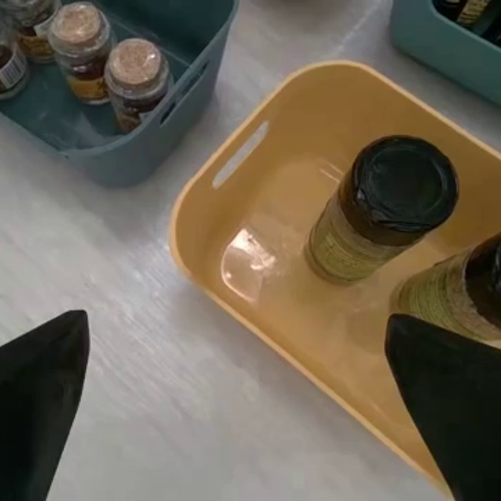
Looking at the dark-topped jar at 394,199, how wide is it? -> 4.1 centimetres
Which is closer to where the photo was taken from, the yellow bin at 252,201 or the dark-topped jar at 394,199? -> the dark-topped jar
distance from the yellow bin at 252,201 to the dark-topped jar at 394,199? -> 11.4 centimetres
